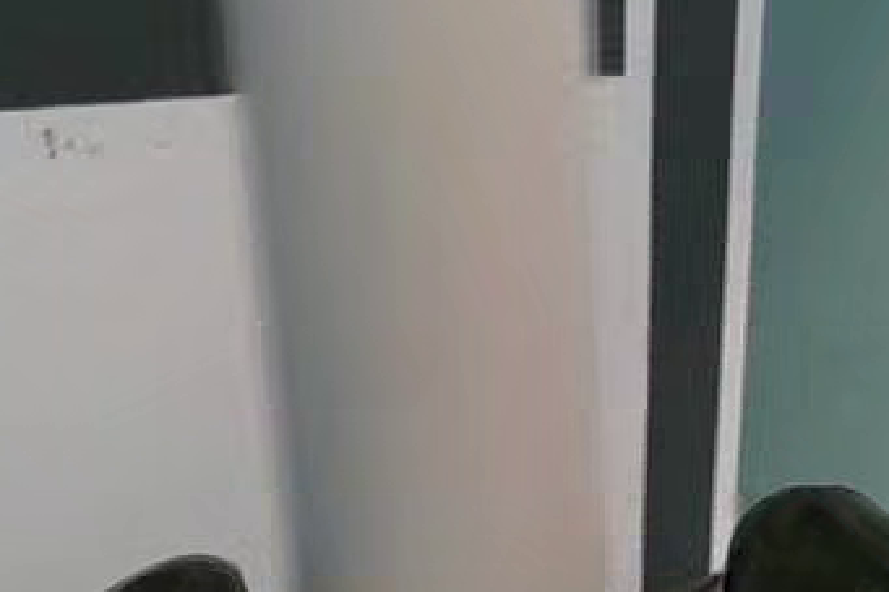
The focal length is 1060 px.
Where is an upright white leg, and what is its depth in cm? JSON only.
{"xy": [423, 402], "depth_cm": 8.7}
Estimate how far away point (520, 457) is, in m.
0.088
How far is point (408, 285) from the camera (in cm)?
8.4
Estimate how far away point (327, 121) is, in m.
0.082
